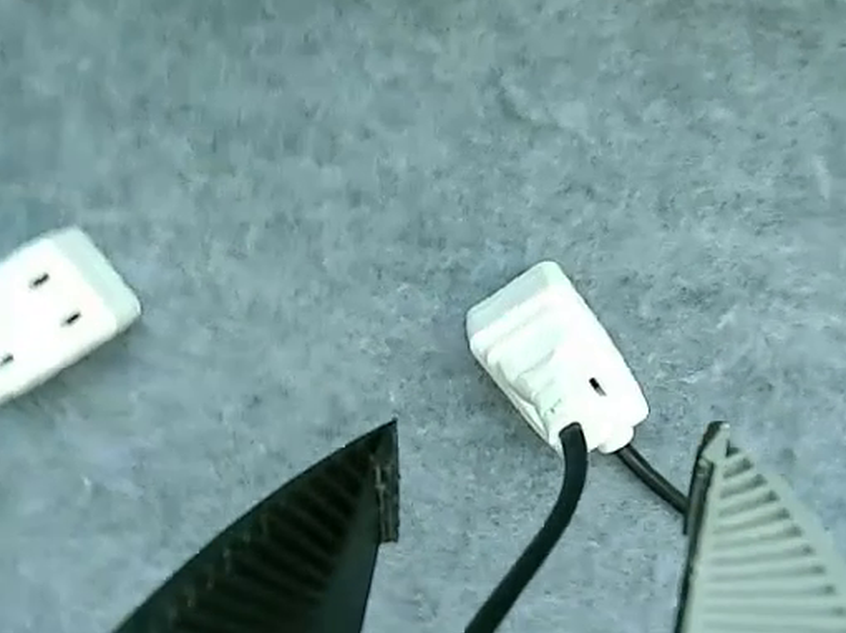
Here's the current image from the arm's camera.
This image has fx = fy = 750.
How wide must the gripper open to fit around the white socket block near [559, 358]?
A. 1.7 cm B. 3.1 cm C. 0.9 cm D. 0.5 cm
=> B
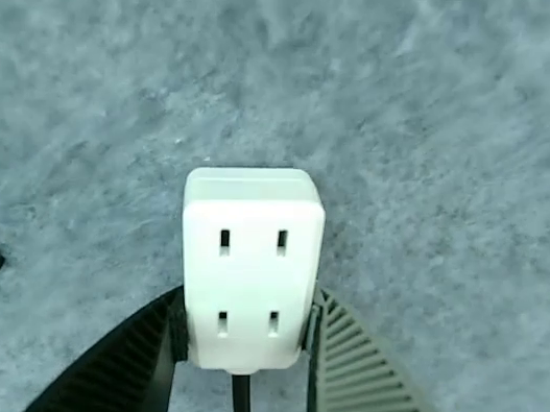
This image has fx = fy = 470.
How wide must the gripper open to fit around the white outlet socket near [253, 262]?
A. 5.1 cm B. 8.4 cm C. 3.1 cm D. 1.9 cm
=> C
